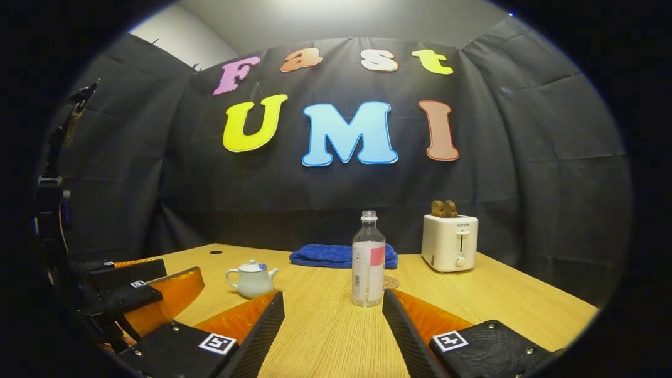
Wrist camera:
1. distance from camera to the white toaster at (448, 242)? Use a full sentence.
The z-distance from the camera to the white toaster at (448, 242) is 435 mm.
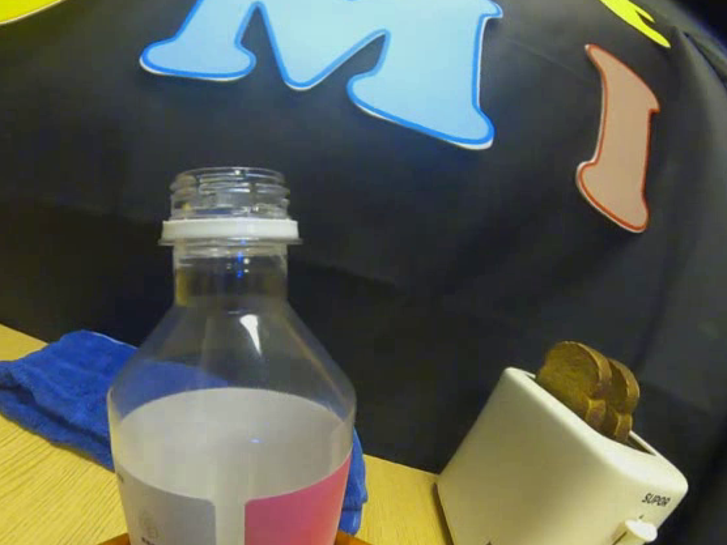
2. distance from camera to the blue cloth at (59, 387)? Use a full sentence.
The z-distance from the camera to the blue cloth at (59, 387) is 244 mm.
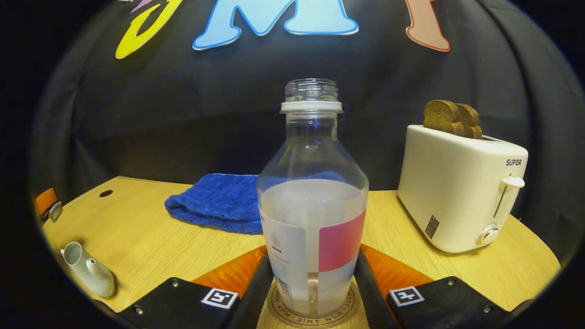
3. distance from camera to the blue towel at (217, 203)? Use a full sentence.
The z-distance from the camera to the blue towel at (217, 203) is 289 mm.
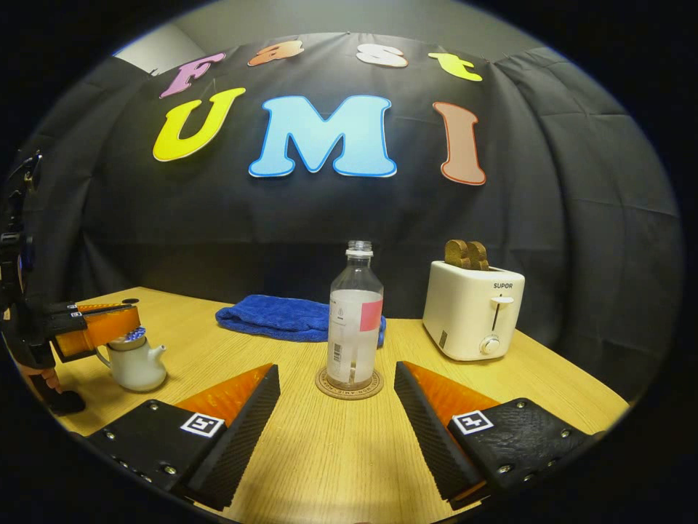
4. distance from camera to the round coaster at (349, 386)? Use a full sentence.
The z-distance from the camera to the round coaster at (349, 386) is 241 mm.
